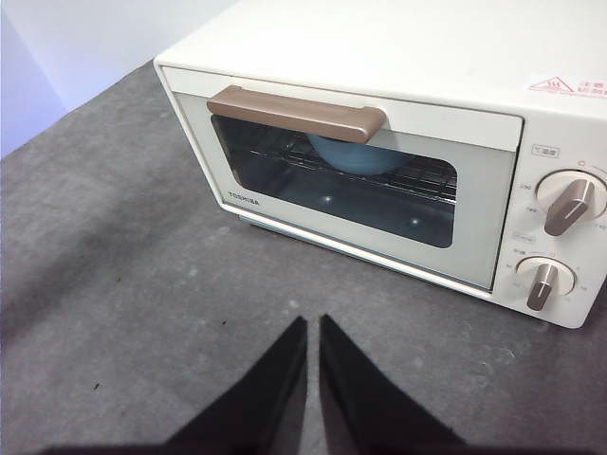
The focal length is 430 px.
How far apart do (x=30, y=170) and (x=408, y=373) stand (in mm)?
640

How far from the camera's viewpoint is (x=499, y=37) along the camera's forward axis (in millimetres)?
277

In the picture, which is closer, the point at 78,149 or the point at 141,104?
the point at 78,149

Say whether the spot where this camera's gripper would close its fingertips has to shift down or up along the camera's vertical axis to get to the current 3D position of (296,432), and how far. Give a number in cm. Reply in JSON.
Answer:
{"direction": "down", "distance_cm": 1.8}

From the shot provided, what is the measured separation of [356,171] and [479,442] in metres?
0.217

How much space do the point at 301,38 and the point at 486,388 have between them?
0.994 feet

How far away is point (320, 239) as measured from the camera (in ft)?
1.373

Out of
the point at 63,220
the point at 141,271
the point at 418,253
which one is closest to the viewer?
the point at 418,253

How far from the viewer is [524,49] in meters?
0.261

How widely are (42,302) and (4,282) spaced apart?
7.5 centimetres

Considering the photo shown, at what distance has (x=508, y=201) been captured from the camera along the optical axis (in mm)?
270

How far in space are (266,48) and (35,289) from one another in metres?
0.374

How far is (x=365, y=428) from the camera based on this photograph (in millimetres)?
69

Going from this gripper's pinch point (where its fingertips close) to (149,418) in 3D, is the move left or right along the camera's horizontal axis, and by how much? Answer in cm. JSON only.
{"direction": "left", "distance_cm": 13.3}

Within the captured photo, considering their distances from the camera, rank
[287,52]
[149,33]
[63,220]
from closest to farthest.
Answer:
[287,52] → [63,220] → [149,33]

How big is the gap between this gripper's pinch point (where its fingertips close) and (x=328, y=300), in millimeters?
283

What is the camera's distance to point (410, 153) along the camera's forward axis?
280 millimetres

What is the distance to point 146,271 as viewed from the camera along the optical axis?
0.470 m

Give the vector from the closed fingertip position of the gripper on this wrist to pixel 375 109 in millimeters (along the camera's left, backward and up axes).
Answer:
(-39, -145, 103)

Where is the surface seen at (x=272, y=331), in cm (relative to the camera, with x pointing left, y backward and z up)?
(3.5, -39.0, -9.6)

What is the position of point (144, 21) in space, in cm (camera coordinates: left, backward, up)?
(32.4, -83.7, 39.9)

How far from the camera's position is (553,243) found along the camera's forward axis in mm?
270

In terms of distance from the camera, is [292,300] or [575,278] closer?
[575,278]

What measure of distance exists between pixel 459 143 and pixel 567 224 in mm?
74

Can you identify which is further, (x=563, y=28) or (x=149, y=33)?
(x=149, y=33)

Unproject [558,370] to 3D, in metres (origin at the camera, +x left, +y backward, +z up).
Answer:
(-0.187, -0.325, -0.109)

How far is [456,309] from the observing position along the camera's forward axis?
14.73 inches
